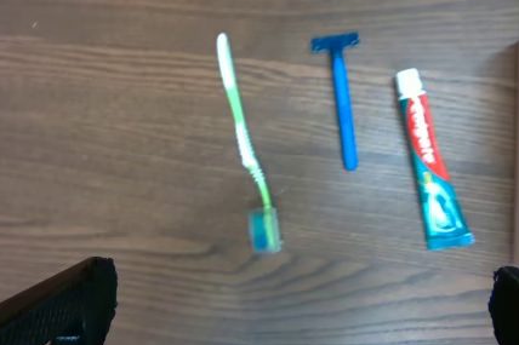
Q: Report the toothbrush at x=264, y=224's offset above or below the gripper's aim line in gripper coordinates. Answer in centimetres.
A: down by 12.9 centimetres
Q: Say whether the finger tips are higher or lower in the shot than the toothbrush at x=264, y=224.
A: lower
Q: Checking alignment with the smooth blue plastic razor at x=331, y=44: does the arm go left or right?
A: right
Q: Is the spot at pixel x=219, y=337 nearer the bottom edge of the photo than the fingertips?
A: yes
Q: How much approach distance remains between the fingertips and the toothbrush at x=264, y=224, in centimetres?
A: approximately 18.6 centimetres
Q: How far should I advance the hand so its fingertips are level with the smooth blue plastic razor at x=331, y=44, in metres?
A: approximately 0.260 metres
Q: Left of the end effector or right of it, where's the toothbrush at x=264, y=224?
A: left
